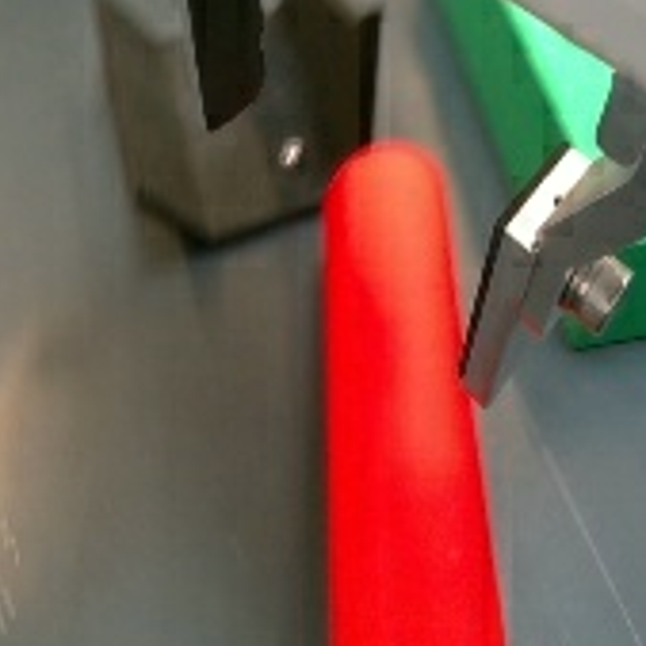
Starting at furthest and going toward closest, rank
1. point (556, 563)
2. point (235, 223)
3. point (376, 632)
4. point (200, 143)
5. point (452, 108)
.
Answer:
point (452, 108) → point (200, 143) → point (235, 223) → point (556, 563) → point (376, 632)

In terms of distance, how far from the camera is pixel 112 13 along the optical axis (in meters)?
0.299

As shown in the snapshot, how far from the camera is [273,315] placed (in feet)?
0.837

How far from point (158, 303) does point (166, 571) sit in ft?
0.294

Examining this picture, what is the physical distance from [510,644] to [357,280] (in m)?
0.104

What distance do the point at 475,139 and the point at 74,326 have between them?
0.675 feet

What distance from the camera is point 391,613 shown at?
15.3 cm

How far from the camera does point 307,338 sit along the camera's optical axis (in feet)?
0.820

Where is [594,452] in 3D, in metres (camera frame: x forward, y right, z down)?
(0.227, 0.104, 0.037)

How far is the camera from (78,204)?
0.928ft

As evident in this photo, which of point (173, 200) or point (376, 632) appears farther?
point (173, 200)

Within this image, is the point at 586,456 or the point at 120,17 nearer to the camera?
the point at 586,456

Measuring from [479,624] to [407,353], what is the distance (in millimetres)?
63

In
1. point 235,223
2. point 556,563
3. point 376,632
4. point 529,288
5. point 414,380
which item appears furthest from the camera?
point 235,223

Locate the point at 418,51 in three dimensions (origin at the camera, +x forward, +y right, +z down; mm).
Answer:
(340, 54, -116)

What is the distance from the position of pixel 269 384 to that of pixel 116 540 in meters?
0.072

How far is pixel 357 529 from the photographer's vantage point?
6.61 inches

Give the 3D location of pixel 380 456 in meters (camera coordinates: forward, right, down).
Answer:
(0.173, 0.017, 0.029)

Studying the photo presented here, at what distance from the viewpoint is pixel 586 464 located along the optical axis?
225 mm

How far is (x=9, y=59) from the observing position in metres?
0.334

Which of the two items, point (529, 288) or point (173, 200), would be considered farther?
point (173, 200)

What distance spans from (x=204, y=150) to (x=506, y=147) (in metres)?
0.148

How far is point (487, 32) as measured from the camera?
0.302 metres
